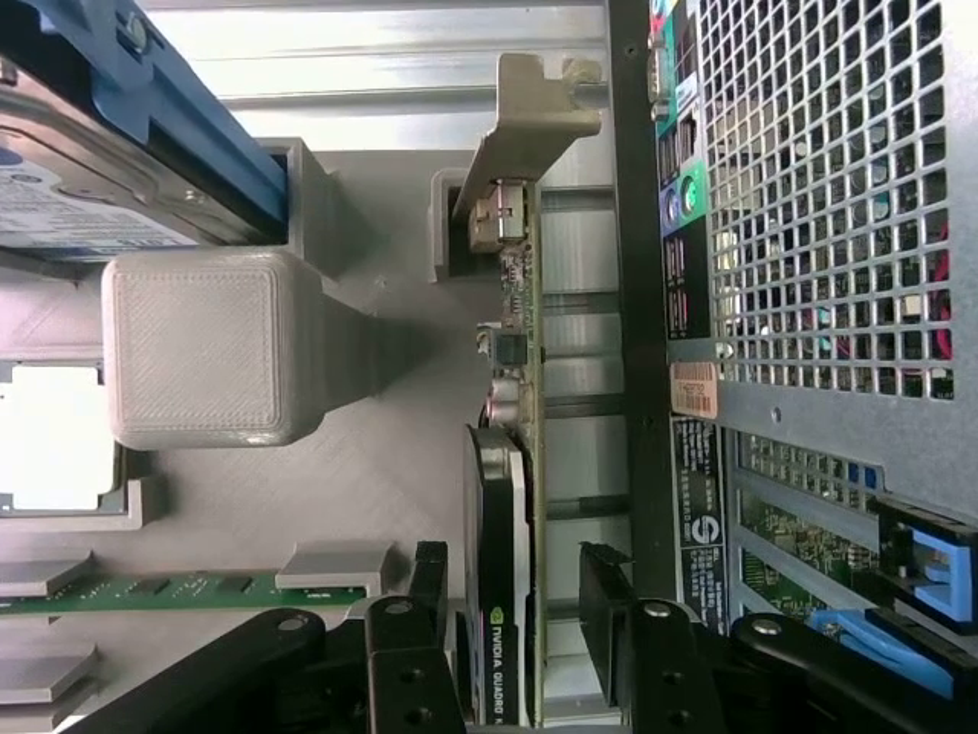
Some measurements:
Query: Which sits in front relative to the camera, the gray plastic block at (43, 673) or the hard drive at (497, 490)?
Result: hard drive
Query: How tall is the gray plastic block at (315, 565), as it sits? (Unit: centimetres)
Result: 2.6
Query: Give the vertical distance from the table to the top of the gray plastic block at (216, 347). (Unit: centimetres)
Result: 14.4
